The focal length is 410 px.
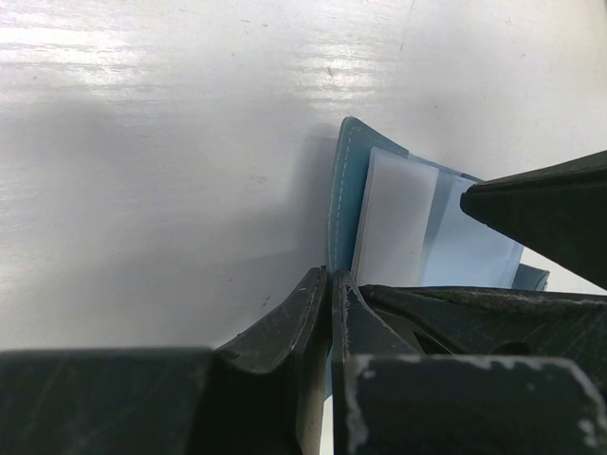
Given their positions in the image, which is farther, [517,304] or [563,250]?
[563,250]

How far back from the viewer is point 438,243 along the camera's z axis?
7.54 inches

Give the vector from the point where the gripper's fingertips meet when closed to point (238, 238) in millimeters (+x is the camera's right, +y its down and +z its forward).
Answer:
(-36, -14, 15)

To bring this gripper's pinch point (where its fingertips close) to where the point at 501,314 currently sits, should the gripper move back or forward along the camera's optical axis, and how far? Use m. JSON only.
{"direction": "back", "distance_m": 0.055}

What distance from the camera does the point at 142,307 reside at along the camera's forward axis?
15.2 centimetres

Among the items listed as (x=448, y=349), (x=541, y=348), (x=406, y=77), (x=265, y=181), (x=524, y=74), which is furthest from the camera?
(x=524, y=74)

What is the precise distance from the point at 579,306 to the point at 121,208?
0.133m

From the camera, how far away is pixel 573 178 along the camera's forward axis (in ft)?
0.440

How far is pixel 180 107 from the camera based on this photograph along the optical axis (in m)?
0.144

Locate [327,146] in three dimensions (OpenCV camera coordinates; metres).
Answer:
(0.011, -0.034, 0.174)

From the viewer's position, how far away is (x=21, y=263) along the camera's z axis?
13.2 centimetres

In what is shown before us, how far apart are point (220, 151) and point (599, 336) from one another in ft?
0.420

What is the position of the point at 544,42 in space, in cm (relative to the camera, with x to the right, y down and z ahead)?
(14.2, -11.0, 22.9)

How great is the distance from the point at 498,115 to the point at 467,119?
27 millimetres

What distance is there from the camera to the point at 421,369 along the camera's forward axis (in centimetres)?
3.2

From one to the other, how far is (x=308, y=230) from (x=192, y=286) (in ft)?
0.171

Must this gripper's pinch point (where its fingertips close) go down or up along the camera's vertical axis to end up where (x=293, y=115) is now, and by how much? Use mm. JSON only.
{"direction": "up", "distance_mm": 62}

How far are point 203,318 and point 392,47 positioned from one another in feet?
0.457

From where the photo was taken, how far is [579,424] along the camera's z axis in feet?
0.093

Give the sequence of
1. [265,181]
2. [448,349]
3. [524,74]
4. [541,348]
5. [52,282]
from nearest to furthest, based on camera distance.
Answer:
[541,348], [448,349], [52,282], [265,181], [524,74]

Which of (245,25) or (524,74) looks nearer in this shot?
(245,25)

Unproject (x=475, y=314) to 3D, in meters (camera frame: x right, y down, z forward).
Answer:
(0.044, 0.022, 0.100)

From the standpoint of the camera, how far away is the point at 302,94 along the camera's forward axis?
0.537ft

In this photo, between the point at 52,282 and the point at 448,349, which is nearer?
the point at 448,349

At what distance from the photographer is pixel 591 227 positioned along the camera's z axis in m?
0.138

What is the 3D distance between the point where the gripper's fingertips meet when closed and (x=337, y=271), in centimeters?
0.8
